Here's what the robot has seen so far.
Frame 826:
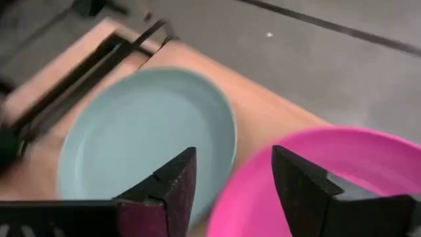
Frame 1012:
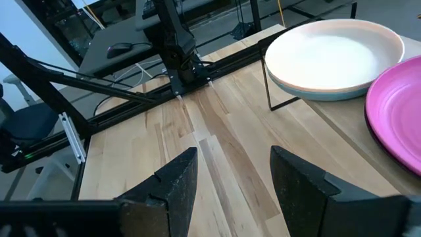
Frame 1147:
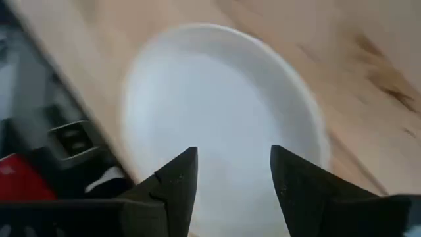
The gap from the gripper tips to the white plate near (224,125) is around 7.3 centimeters.
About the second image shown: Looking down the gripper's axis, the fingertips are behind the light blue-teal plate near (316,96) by 18.6 centimeters.
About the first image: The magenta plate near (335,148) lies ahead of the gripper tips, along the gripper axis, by 4.8 centimeters.
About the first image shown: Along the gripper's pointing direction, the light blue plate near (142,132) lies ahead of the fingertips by 11.9 centimeters.
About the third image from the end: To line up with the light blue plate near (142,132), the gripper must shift left.
